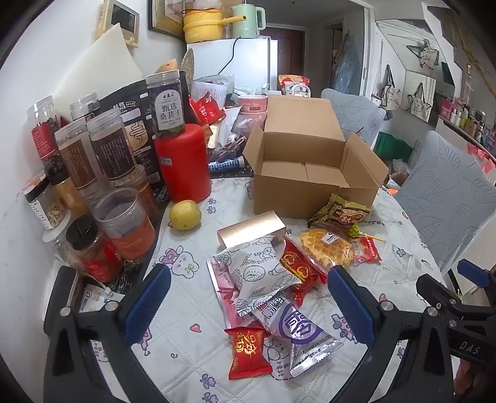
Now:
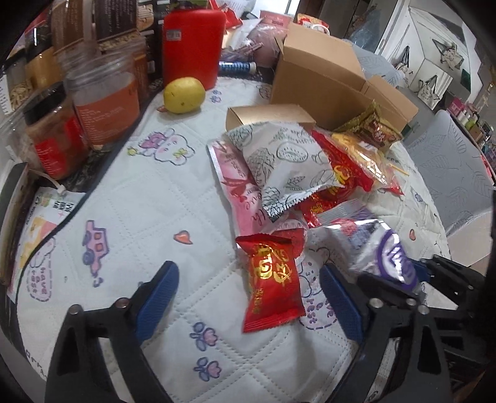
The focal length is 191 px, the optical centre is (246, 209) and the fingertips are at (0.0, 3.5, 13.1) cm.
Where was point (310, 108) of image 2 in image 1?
[286, 206]
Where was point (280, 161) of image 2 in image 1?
[245, 282]
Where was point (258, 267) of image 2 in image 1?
[236, 346]
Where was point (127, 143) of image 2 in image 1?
[151, 261]
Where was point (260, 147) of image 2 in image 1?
[236, 268]
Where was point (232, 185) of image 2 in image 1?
[224, 293]
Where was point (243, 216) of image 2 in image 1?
[231, 314]
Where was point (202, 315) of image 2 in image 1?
[207, 370]
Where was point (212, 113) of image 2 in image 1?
[209, 227]
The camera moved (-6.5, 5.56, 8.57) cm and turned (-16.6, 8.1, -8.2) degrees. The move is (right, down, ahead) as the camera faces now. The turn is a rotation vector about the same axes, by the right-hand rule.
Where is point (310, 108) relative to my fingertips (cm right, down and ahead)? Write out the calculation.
Same point in image 1: (286, 206)
Lens distortion: too large to triangulate
Depth ≈ 24.6 cm
Right of the camera ≈ 9.5 cm
Down from the camera ≈ -15.2 cm
From the fingertips = (right, down, depth) − fingertips = (9.5, -15.2, 24.6) − (0.0, 3.5, 13.1) = (9.5, -18.7, 11.5) cm
Between the fingers? no
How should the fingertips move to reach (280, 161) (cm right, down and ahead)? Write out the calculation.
Same point in image 1: (245, 282)
Lens distortion: small
With the camera's turn undone = (245, 282) rotated by (16.6, -8.1, 8.2) degrees = (213, 221)
Parallax in x = 213 − 280 = -67 px
Pixels from centre = 213 − 246 = -33 px
Depth = (focal length × move right − pixels from centre × move ahead) ÷ parallax = (191 × (-6.5) − (-33) × 8.57) ÷ (-67) = (-1241.5 − (-282.81)) ÷ (-67) = -958.69 ÷ (-67) = 14.3 cm
Right of the camera = (x − centre x) × depth ÷ focal length = (280 − 246) × 14.3 ÷ 191 = 2.5 cm
Down from the camera = (y − centre y) × depth ÷ focal length = (161 − 209) × 14.3 ÷ 191 = -3.6 cm
From the fingertips = (right, down, depth) − fingertips = (2.5, -3.6, 14.3) − (0.0, 3.5, 13.1) = (2.5, -7.1, 1.2) cm
Between the fingers? no
